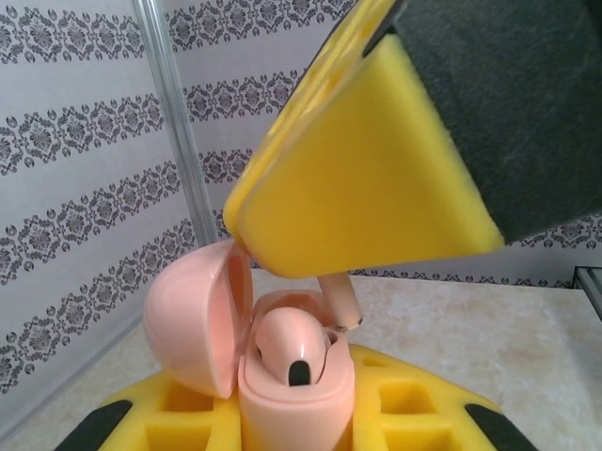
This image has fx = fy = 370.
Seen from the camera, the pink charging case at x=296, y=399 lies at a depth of 2.2 inches.
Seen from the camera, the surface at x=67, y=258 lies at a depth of 22.4 inches.
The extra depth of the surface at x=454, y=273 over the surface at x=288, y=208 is 25.1 inches.
